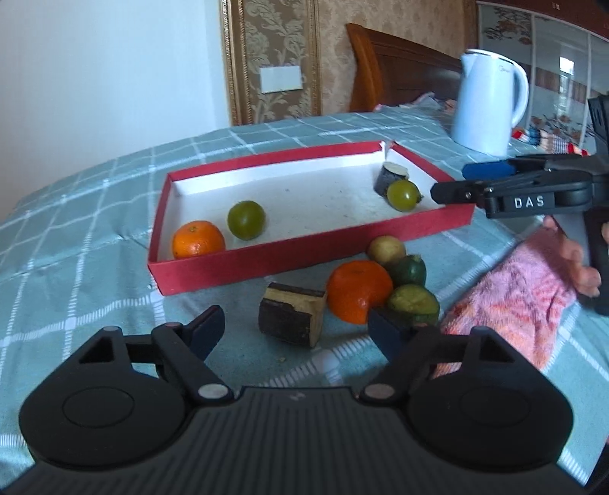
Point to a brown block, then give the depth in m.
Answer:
(291,318), 0.153 m

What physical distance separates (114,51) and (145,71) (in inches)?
4.75

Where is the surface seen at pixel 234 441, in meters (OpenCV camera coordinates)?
(-0.012, 0.039, 0.044)

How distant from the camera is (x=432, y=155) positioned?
45.7 centimetres

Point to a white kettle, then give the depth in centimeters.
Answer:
(491, 103), 44.1 centimeters

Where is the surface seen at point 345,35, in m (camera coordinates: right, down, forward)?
(0.215, -0.905, 0.999)

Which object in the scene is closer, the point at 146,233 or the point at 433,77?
the point at 146,233

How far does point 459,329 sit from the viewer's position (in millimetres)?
146

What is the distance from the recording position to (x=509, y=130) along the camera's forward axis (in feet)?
1.55

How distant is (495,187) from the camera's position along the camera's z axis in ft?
0.49

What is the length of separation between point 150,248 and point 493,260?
0.967ft

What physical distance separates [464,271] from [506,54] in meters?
3.68

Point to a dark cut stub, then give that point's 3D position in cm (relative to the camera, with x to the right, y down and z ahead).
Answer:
(392, 176), at (10.7, -7.2, 30.0)

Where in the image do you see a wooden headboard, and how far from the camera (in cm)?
[400,69], 119.4 cm

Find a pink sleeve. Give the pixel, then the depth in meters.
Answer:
(510,305), 0.158 meters

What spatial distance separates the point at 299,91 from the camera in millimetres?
925

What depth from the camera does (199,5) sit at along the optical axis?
2.002 ft

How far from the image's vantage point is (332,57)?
101.2 cm

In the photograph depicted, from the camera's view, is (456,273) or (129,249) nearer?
(456,273)

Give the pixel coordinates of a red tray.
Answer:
[267,263]

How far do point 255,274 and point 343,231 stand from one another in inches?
2.90

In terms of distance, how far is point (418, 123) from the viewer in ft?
2.21

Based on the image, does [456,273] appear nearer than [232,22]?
Yes
